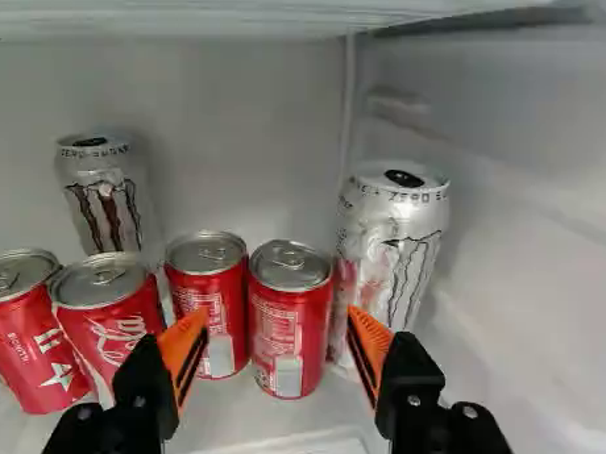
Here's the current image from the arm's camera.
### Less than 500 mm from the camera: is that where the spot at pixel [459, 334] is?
Yes.

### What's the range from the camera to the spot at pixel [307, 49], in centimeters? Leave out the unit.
30.3

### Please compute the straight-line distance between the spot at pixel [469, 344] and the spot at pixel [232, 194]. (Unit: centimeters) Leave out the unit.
24.9

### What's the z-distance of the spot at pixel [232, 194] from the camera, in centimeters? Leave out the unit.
33.4

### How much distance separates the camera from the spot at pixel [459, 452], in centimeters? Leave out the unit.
10.6

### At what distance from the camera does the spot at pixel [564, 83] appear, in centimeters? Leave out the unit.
14.7

